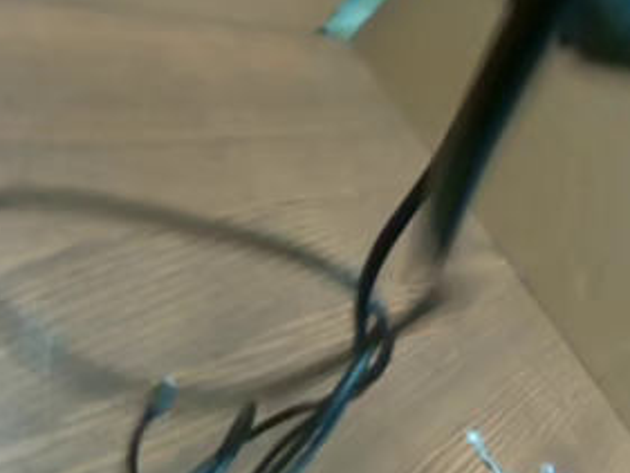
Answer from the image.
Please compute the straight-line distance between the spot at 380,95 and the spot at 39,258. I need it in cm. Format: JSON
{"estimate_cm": 64.3}
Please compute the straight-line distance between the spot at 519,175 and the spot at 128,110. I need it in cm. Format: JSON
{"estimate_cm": 53.7}
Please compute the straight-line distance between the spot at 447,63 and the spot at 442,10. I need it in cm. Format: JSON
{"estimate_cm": 7.2}
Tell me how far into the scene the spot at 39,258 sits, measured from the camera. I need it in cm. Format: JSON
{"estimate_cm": 52.4}
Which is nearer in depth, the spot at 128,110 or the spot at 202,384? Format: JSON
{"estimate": "spot at 202,384"}
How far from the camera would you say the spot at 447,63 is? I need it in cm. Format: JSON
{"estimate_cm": 101.4}
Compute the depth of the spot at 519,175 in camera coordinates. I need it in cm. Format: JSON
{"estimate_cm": 97.8}
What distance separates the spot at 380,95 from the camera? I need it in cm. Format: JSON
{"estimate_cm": 105.5}
